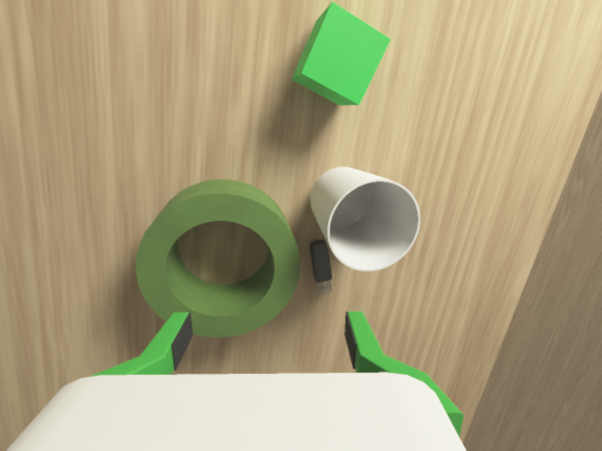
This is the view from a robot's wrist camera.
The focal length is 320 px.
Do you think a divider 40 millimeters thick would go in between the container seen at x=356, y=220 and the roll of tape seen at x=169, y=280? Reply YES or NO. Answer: NO
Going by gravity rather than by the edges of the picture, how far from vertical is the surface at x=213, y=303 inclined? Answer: around 0°
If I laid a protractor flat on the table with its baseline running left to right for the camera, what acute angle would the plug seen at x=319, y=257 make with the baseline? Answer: around 82°
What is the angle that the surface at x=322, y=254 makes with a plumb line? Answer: around 88°
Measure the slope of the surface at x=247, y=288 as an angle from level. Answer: around 90°
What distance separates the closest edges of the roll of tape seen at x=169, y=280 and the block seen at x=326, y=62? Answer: around 86 millimeters
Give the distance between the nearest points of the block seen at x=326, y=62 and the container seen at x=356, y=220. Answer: around 45 millimeters
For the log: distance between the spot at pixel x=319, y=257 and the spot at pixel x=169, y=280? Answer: around 121 millimeters
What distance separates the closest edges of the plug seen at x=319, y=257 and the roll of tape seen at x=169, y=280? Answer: around 17 millimeters
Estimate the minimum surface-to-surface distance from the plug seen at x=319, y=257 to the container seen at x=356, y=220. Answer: around 12 millimeters
